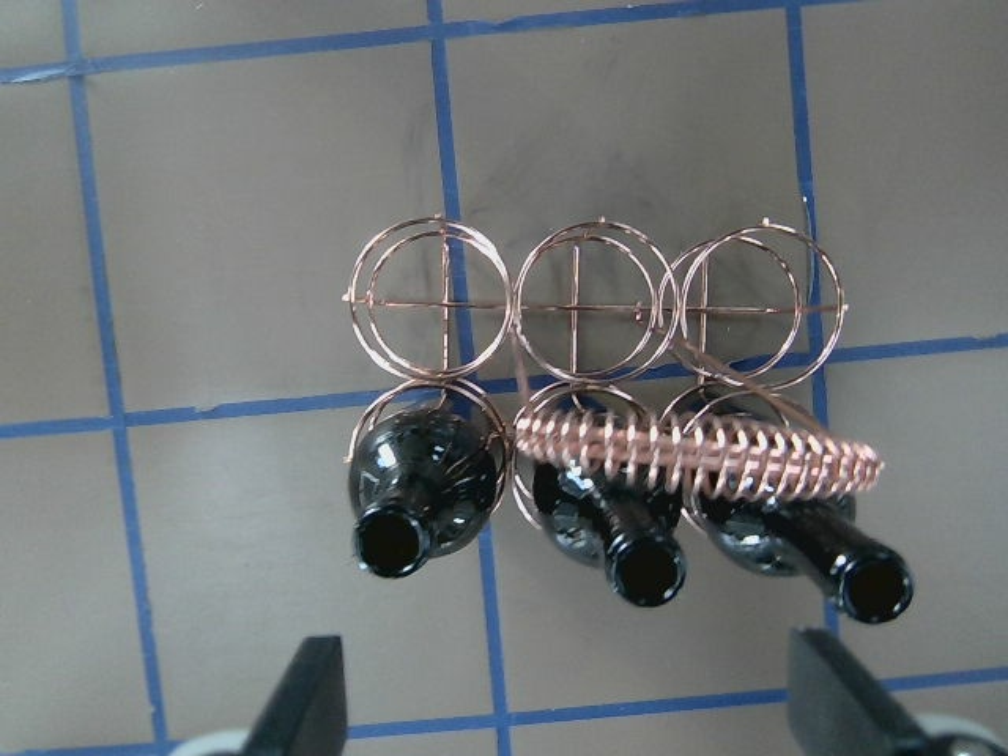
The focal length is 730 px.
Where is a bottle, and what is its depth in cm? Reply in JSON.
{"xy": [421, 465], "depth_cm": 30.2}
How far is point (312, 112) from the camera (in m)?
0.485
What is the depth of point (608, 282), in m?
0.494
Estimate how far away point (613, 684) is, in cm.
51.6
